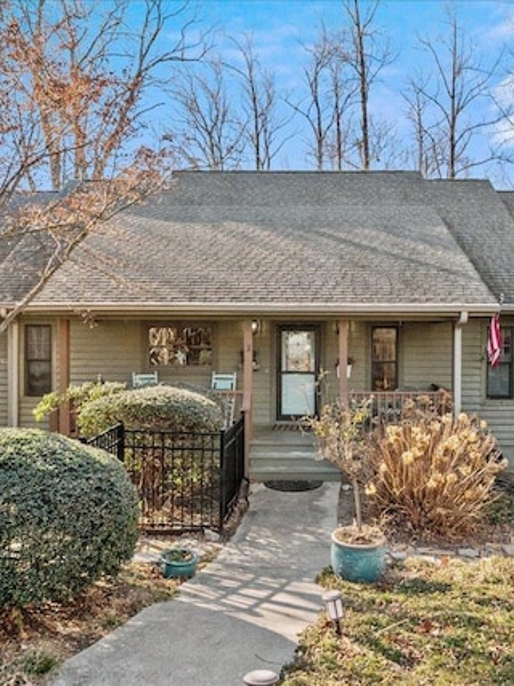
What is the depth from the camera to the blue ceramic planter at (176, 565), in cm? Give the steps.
Opposite edges: (159, 561), (198, 561)
Actual size parallel to the image plane ≈ 36.8 cm
Size in pixels = 198 - 159 = 39 px
Focal length ≈ 560 px
Distance from the camera = focal length * actual size / size in pixels = 560 * 36.8 / 39 = 528.4 cm
